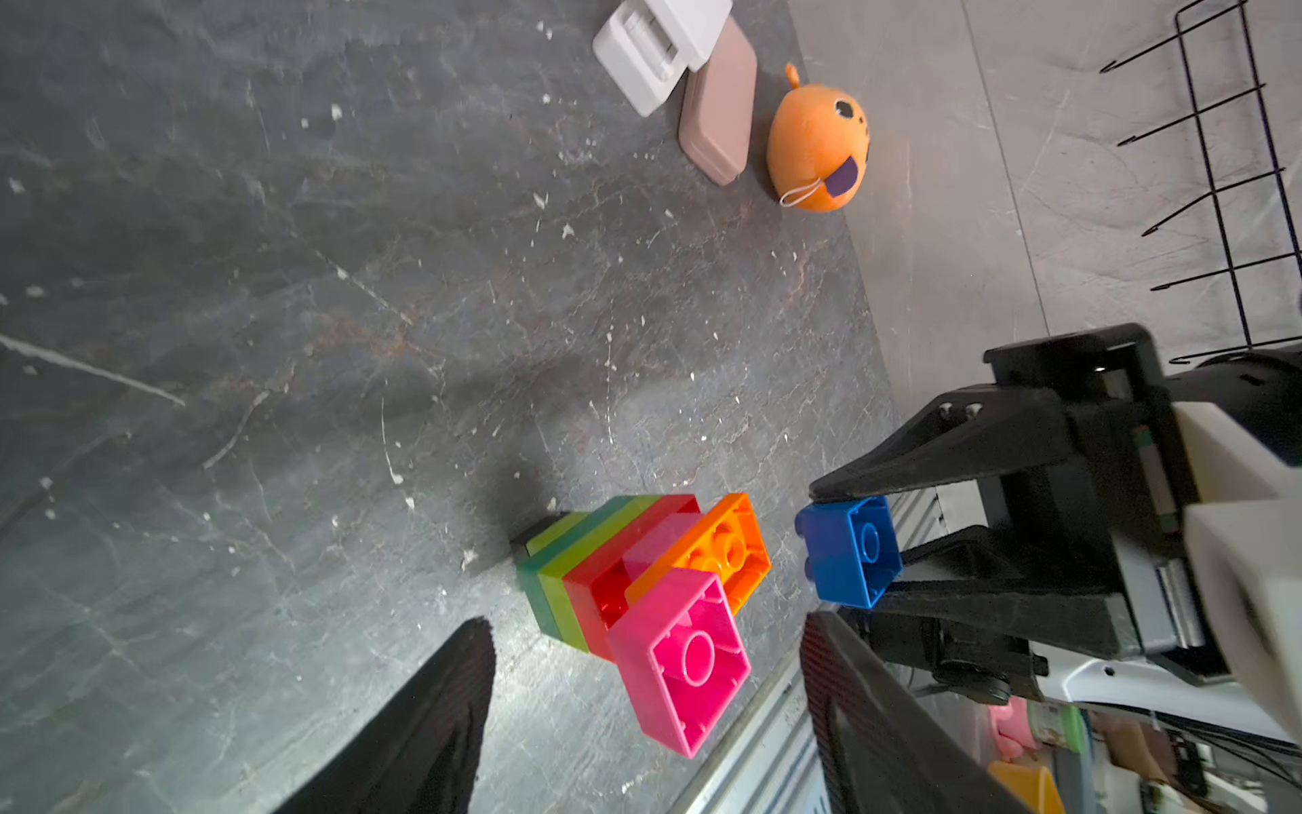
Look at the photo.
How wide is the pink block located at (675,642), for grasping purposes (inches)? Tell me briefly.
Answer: 1.4 in or so.
